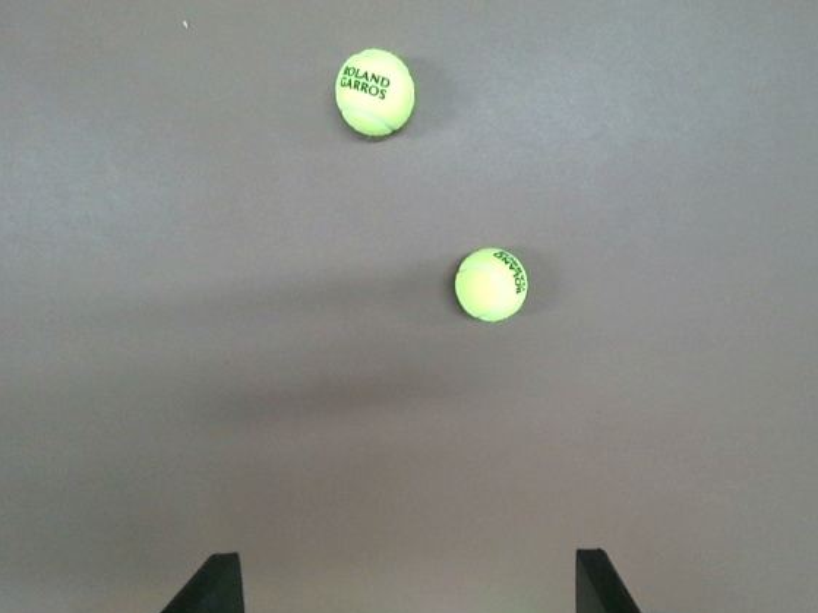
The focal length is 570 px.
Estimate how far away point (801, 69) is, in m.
0.504
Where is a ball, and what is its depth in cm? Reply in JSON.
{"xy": [373, 81], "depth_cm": 45.9}
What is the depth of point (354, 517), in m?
0.650
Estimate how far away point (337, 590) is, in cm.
68.1
